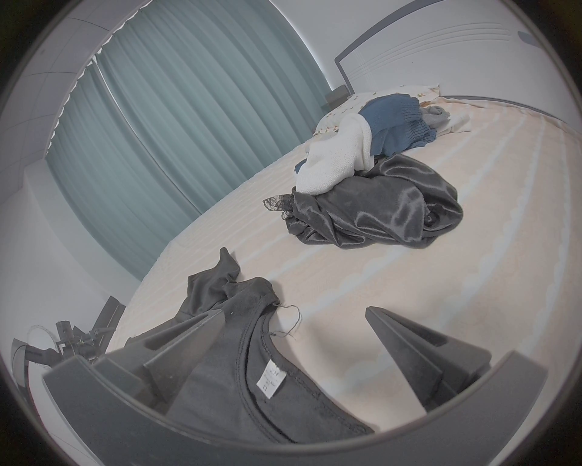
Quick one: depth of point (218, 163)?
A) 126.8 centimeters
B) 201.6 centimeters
A)
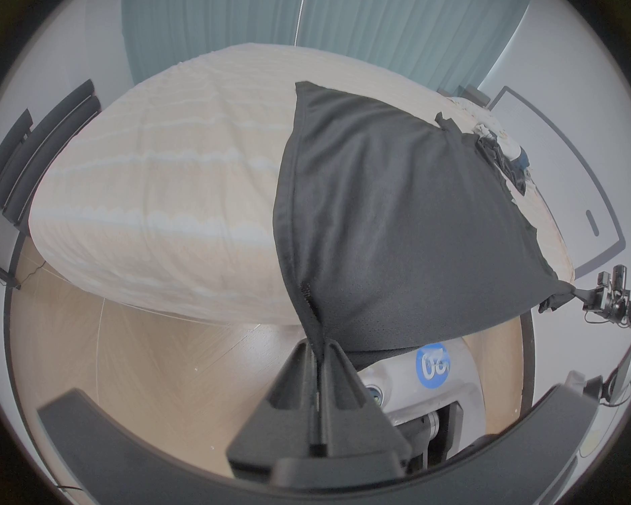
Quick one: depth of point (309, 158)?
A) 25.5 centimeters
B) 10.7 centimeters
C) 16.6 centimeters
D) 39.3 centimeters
C)
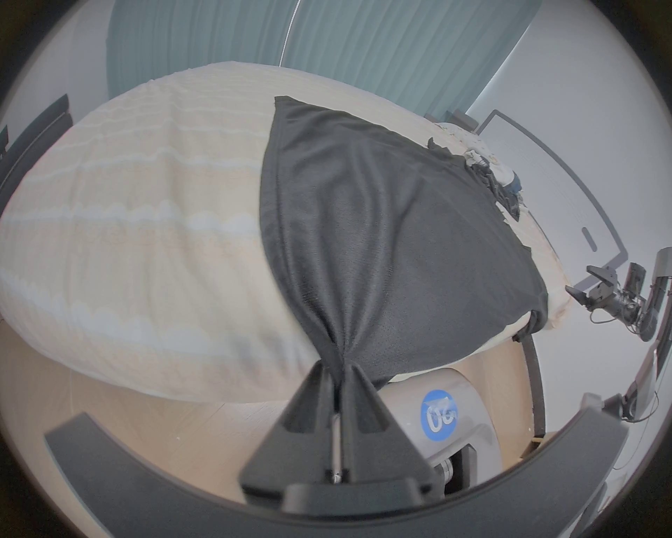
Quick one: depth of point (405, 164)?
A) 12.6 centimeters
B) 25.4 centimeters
B)
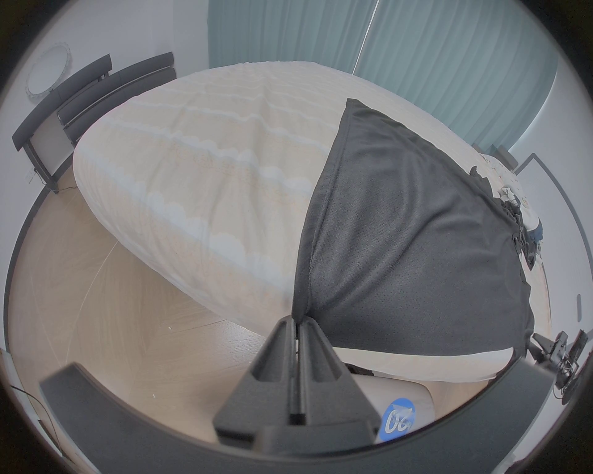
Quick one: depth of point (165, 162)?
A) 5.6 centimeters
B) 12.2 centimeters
B)
